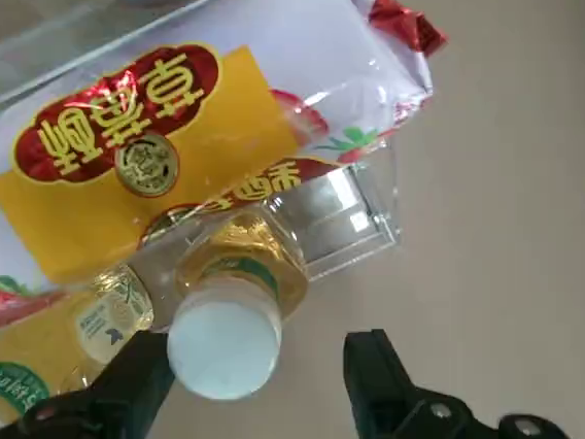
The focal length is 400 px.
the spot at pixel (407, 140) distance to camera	28.6 cm.
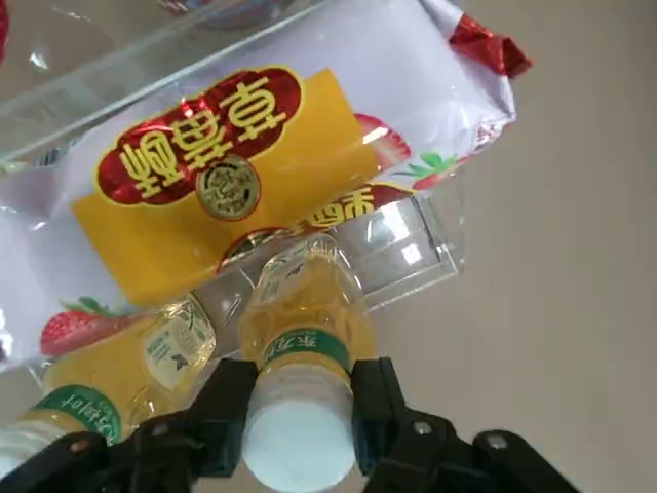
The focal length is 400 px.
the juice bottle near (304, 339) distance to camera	14.3 cm.
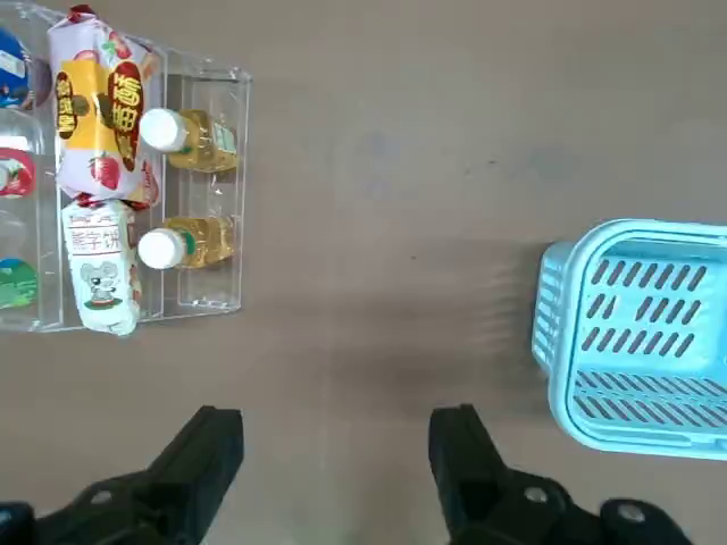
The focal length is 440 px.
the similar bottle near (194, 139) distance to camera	45.9 cm.
